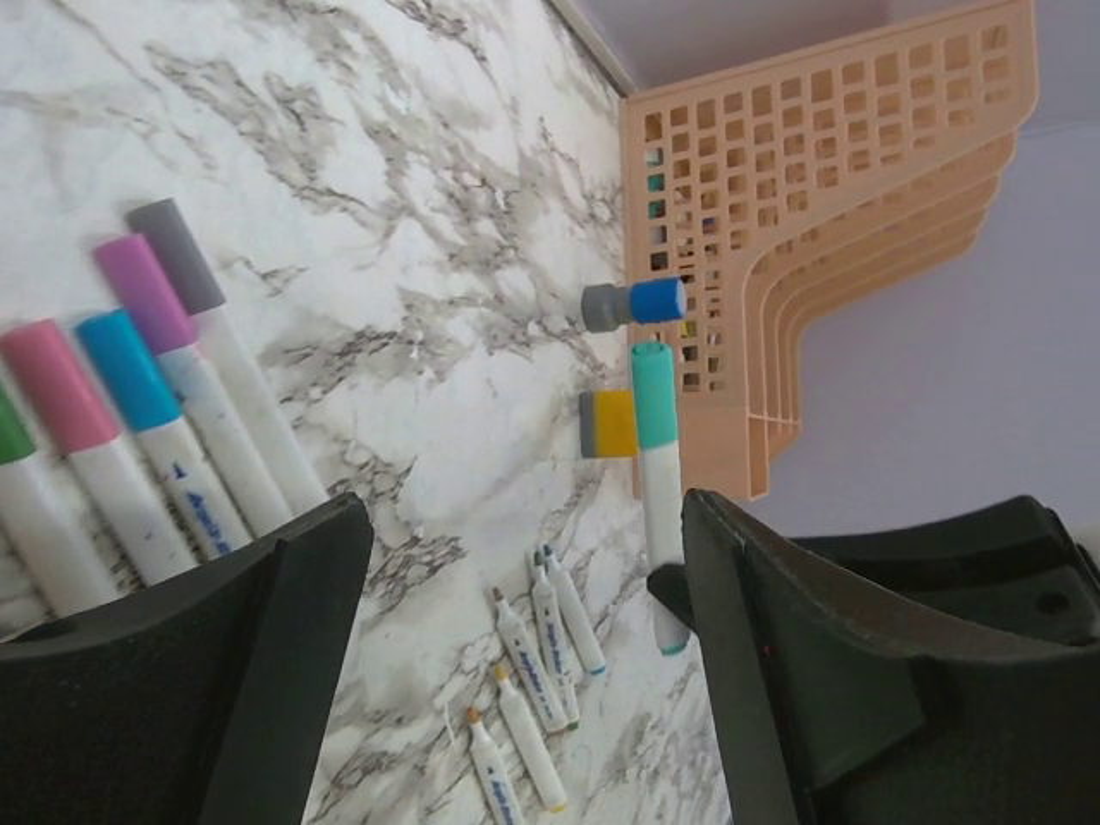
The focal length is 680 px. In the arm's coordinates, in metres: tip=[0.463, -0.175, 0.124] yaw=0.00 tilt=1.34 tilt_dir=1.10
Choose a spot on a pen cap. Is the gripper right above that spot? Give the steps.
Pen cap: at (40, 356)
Where the gripper would land: (230, 514)
Offset right in the image ≈ -0.052 m
Offset up in the image ≈ 0.033 m
Image right, in the arm's axes = (cos(yaw), sin(yaw)) = (cos(0.00), sin(0.00)) = (1.000, 0.000)
Image up, in the arm's axes = (-sin(yaw), cos(yaw)) = (0.000, 1.000)
Move = offset right × image right + offset up × image up = -0.052 × (1.000, 0.000) + 0.033 × (0.000, 1.000) = (-0.052, 0.033) m
Goal = tip + move = (0.463, -0.175) + (-0.052, 0.033) = (0.411, -0.142) m
Length of the move = √((-0.052)² + 0.033²) = 0.062 m
Lined up (within 0.02 m)? 0.062 ≥ 0.02, so no
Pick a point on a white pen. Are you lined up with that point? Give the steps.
White pen: at (128, 262)
Where the gripper would land: (230, 514)
Offset right in the image ≈ -0.036 m
Offset up in the image ≈ 0.062 m
Image right, in the arm's axes = (cos(yaw), sin(yaw)) = (cos(0.00), sin(0.00)) = (1.000, 0.000)
Image up, in the arm's axes = (-sin(yaw), cos(yaw)) = (0.000, 1.000)
Move = offset right × image right + offset up × image up = -0.036 × (1.000, 0.000) + 0.062 × (0.000, 1.000) = (-0.036, 0.062) m
Goal = tip + move = (0.463, -0.175) + (-0.036, 0.062) = (0.427, -0.113) m
Length of the move = √((-0.036)² + 0.062²) = 0.072 m
Lined up (within 0.02 m)? 0.072 ≥ 0.02, so no
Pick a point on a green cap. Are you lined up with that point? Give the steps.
Green cap: at (650, 360)
Where the gripper would land: (230, 514)
Offset right in the image ≈ 0.039 m
Offset up in the image ≈ 0.040 m
Image right, in the arm's axes = (cos(yaw), sin(yaw)) = (cos(0.00), sin(0.00)) = (1.000, 0.000)
Image up, in the arm's axes = (-sin(yaw), cos(yaw)) = (0.000, 1.000)
Move = offset right × image right + offset up × image up = 0.039 × (1.000, 0.000) + 0.040 × (0.000, 1.000) = (0.039, 0.040) m
Goal = tip + move = (0.463, -0.175) + (0.039, 0.040) = (0.502, -0.135) m
Length of the move = √(0.039² + 0.040²) = 0.056 m
Lined up (within 0.02 m)? 0.056 ≥ 0.02, so no
